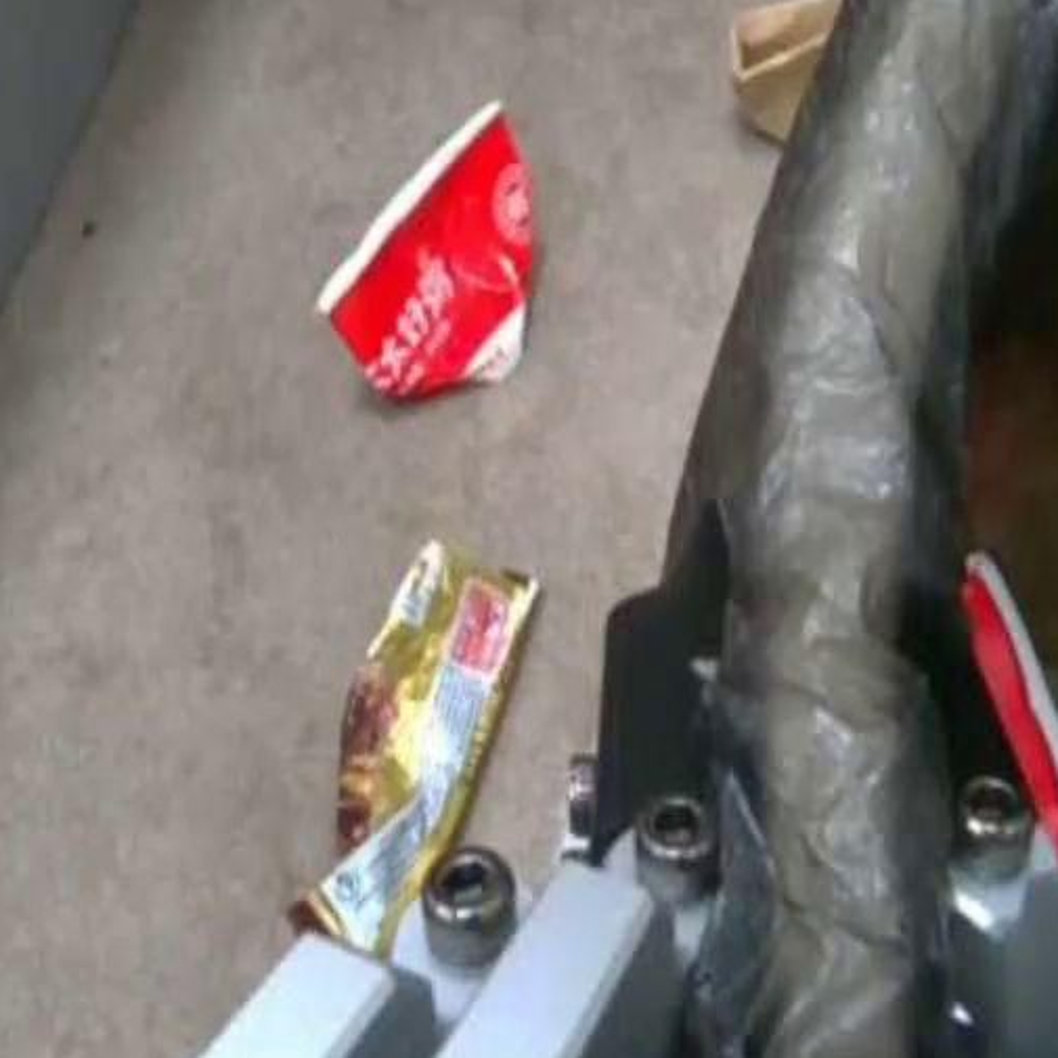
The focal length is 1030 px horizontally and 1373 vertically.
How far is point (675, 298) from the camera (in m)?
0.686
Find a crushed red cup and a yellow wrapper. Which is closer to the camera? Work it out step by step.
Crushed red cup: pixel (426, 302), depth ≈ 62.2 cm
Yellow wrapper: pixel (426, 700), depth ≈ 50.7 cm
Depths: 50.7 < 62.2
Closer: yellow wrapper
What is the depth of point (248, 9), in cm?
87.1
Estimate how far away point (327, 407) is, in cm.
63.4
